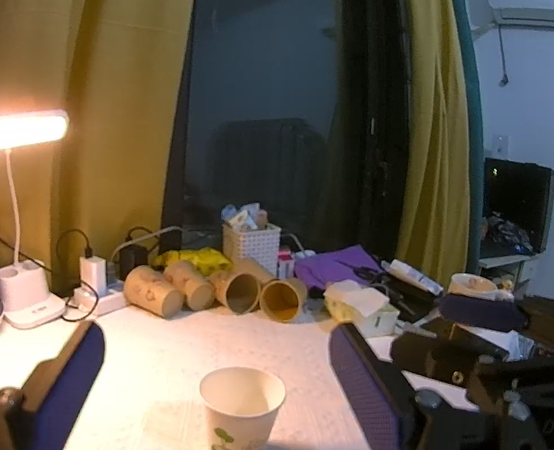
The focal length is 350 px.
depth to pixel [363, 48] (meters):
1.168
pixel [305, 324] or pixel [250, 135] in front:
pixel [305, 324]
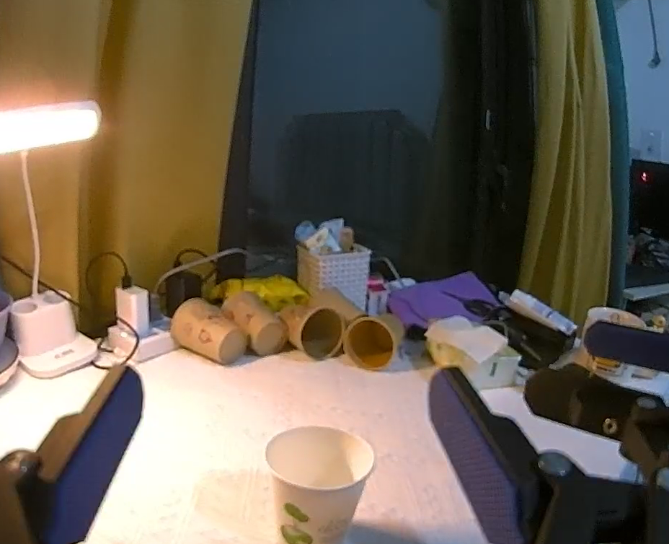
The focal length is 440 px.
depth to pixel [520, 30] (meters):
1.078
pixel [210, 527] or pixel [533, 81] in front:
pixel [210, 527]
